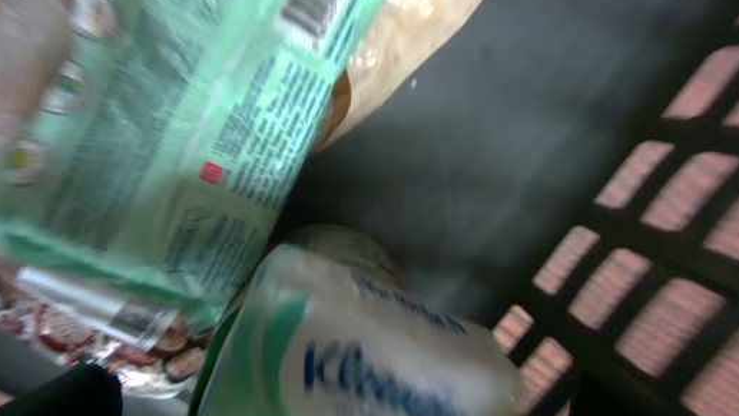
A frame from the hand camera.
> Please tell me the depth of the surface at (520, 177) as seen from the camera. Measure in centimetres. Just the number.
18.5
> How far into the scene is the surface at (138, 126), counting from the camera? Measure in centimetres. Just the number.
11.8
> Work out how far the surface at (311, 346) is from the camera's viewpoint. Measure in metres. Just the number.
0.074
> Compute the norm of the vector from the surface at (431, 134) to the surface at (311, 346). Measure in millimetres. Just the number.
120
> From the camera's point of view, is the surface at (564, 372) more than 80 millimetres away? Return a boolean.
True
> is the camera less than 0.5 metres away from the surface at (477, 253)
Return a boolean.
True
